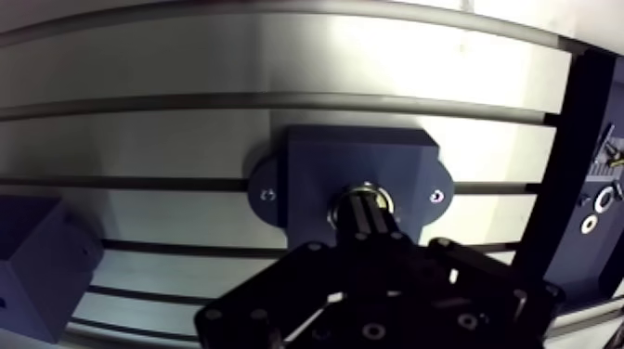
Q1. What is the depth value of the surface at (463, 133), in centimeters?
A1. I'd say 18.8 centimeters.

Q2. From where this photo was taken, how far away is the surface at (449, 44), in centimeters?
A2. Maybe 16.4 centimeters.

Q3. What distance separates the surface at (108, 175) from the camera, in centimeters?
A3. Approximately 20.6 centimeters.

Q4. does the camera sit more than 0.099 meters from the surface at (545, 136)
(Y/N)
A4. Y

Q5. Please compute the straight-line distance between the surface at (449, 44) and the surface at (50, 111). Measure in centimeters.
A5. Close to 23.9 centimeters.

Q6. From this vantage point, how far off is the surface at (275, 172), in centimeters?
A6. Around 18.9 centimeters.

